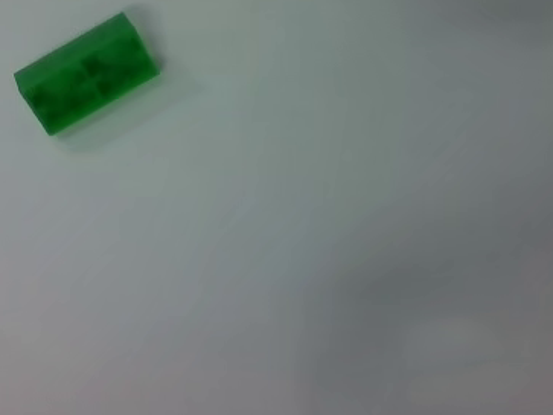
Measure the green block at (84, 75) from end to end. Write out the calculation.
Actual size ≈ 3.0 cm
Edges: (31, 106), (142, 42)
Size in pixels = √((142 - 31)² + (106 - 42)²) = 128 px
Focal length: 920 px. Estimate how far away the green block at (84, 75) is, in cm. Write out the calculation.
Distance from the camera = focal length × actual size / size in pixels = 920 × 3.0 / 128 = 21.6 cm
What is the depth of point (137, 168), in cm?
22.1
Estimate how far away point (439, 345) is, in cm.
20.1
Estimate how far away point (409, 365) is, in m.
0.20
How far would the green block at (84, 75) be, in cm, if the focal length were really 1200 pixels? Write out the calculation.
Distance from the camera = focal length × actual size / size in pixels = 1200 × 3.0 / 128 = 28.1 cm
